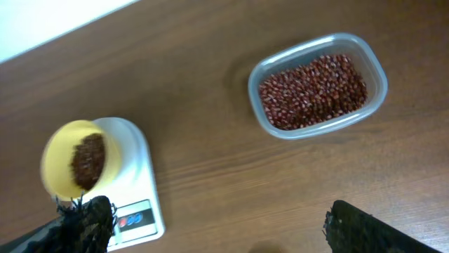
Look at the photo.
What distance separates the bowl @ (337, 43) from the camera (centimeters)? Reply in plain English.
Its depth is about 30.2 centimetres.

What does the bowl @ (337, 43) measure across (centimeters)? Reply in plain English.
Around 16.3 centimetres across.

